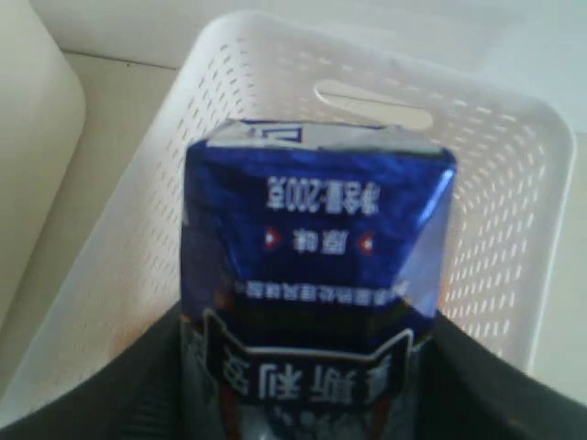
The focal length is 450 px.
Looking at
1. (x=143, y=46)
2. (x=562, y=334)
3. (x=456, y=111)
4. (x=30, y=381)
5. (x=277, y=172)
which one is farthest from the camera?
(x=143, y=46)

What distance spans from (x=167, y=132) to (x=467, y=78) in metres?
0.115

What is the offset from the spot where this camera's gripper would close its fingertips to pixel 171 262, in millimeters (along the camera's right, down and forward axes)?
(-59, -4, 97)

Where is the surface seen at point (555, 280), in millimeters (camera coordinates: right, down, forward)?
(135, 40, 235)

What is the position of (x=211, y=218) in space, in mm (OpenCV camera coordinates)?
(-13, 3, 72)

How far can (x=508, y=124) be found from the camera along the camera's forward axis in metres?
0.179

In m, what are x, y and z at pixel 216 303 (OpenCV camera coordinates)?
(-0.013, 0.017, 0.076)

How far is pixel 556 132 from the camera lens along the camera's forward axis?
0.166 m

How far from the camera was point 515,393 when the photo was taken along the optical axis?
7.0 cm

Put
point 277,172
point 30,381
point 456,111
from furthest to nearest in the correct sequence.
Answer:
point 456,111 > point 30,381 > point 277,172

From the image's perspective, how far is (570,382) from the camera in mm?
218

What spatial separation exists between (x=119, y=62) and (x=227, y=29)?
0.416 ft

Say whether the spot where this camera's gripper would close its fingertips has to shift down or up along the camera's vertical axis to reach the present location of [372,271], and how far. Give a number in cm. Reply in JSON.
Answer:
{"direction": "up", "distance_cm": 2.3}

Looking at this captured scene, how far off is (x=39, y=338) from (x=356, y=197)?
4.80 inches

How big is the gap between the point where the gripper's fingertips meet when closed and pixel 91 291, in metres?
0.079

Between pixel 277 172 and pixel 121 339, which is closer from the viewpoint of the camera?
pixel 277 172

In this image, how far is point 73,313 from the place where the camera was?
0.151 m

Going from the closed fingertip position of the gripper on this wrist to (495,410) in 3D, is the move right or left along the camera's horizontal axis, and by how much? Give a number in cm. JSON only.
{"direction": "right", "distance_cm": 2.8}

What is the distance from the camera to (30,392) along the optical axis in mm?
143

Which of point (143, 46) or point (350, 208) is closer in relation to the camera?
point (350, 208)

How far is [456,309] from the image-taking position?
0.204m

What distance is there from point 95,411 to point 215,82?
0.151 m

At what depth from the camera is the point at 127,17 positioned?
24.4 centimetres

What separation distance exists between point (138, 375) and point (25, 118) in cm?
18.1

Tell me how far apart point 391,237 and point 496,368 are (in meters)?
0.030

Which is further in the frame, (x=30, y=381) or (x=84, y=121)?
(x=84, y=121)

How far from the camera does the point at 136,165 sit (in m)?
0.161
